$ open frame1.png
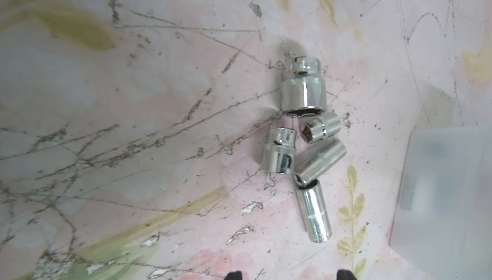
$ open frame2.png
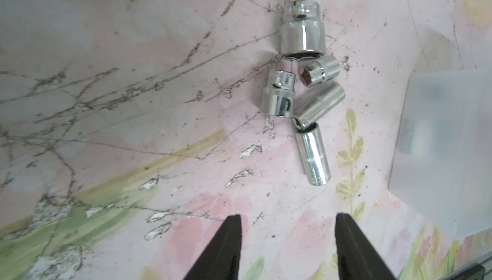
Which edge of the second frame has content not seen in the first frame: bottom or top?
Bottom.
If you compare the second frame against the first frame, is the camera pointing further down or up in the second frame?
Down.
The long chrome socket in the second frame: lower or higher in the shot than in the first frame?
Higher.
